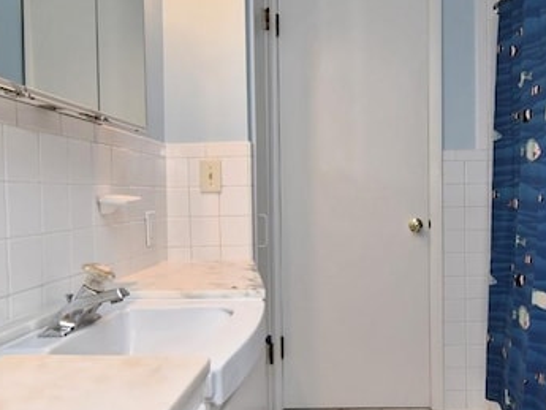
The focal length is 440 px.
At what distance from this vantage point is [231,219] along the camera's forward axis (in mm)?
1705

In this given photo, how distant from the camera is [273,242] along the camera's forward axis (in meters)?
2.19

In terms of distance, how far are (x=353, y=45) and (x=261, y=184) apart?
2.76 feet

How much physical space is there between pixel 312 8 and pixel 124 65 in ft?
3.75

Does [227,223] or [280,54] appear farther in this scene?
[280,54]

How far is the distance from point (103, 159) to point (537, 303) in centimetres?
148

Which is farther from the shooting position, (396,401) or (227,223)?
(396,401)

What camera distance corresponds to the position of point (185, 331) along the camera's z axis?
1101mm

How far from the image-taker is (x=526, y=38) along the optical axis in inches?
64.1

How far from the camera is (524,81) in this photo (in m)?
1.65

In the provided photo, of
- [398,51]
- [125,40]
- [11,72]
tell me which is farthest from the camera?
[398,51]

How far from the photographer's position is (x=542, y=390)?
55.7 inches

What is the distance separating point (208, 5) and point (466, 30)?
1.23 metres

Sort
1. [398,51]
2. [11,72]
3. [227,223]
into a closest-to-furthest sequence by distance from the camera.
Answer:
[11,72]
[227,223]
[398,51]

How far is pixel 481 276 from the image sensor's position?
2.05 m

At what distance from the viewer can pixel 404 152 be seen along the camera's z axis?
2109mm

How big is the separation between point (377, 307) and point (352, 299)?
0.13 meters

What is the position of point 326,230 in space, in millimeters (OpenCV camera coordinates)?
(276, 126, 2177)

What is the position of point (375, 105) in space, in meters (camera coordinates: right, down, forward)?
(0.51, -0.49, 2.13)

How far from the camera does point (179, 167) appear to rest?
174 cm

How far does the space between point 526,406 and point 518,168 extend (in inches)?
36.1

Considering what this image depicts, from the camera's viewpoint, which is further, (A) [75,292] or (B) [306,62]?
(B) [306,62]

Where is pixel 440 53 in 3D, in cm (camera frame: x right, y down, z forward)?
(82, -73, 205)
